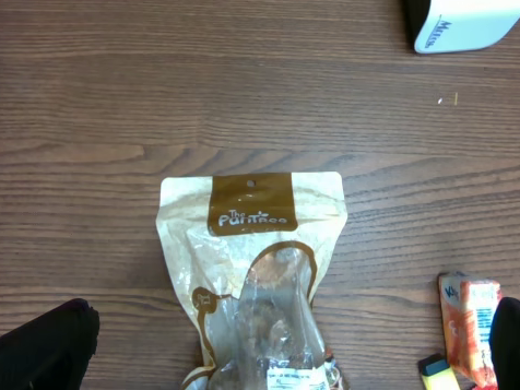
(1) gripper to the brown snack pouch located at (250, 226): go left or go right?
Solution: Left.
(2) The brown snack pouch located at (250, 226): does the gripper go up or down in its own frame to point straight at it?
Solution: Down.
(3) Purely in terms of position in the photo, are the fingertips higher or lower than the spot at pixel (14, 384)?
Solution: Higher.
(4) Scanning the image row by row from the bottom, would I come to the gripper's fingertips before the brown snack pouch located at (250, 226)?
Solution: Yes.
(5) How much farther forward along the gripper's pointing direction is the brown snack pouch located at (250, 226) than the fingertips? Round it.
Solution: Approx. 6 in.
